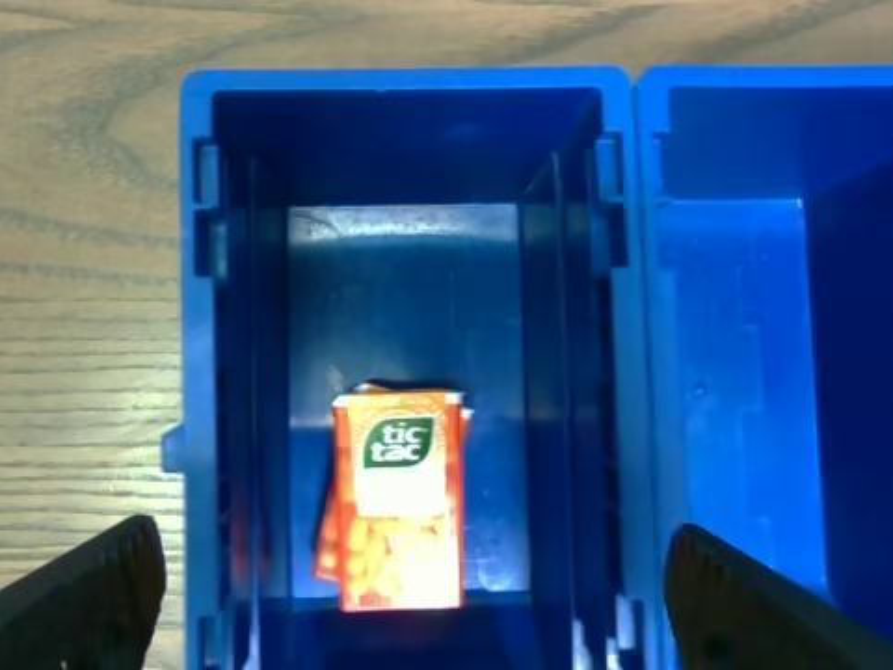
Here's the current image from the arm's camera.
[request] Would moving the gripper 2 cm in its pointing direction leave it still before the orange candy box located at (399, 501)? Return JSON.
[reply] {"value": true}
